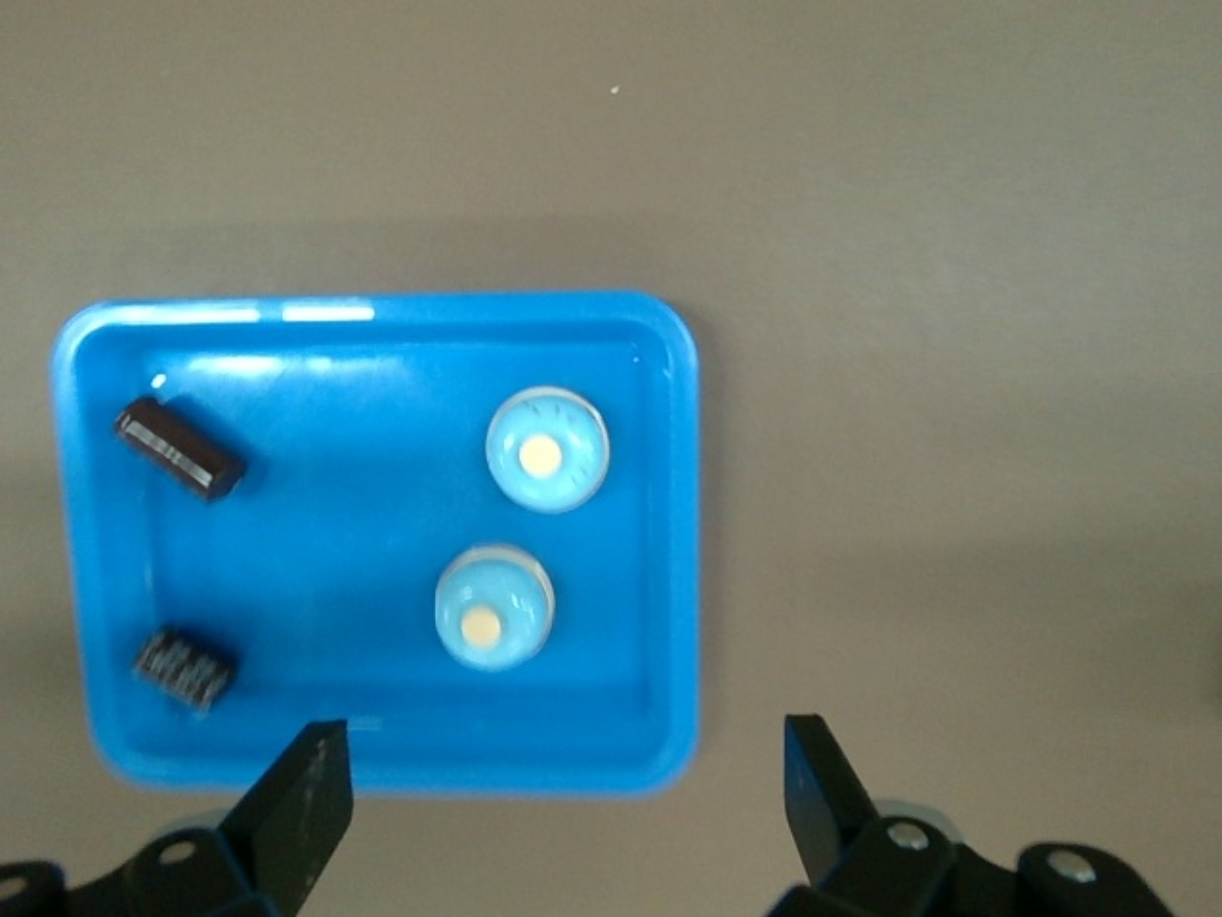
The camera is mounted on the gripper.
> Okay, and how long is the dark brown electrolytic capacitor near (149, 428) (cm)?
roughly 6.6 cm
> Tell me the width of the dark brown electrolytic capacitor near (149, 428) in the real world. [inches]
roughly 1.0 in
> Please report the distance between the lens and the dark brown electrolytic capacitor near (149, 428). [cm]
roughly 38.4 cm
